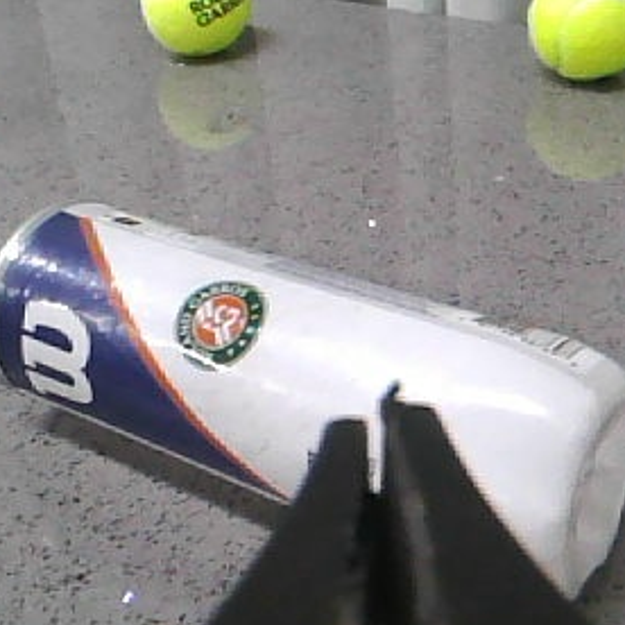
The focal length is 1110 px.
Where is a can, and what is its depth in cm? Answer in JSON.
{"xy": [211, 349], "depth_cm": 32.7}
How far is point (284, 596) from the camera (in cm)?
7.9
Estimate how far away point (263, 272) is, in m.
0.344
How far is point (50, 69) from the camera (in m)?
0.702
